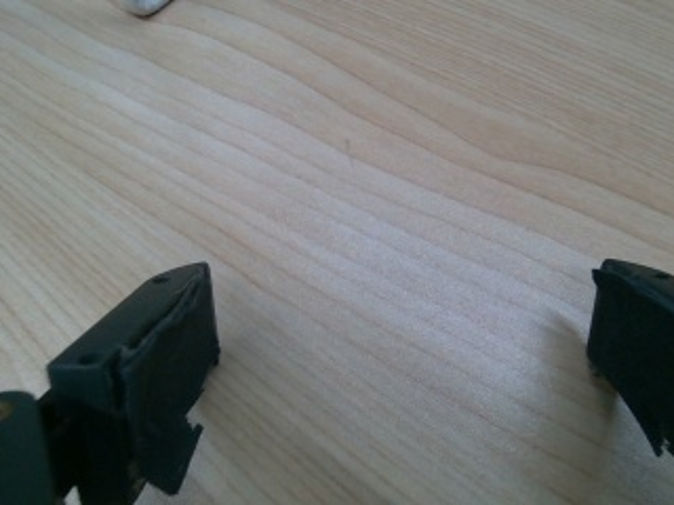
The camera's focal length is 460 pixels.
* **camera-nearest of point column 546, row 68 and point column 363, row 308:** point column 363, row 308
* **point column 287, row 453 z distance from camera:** 9.3 cm
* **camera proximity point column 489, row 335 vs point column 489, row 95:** point column 489, row 335
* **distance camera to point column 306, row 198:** 12.2 cm
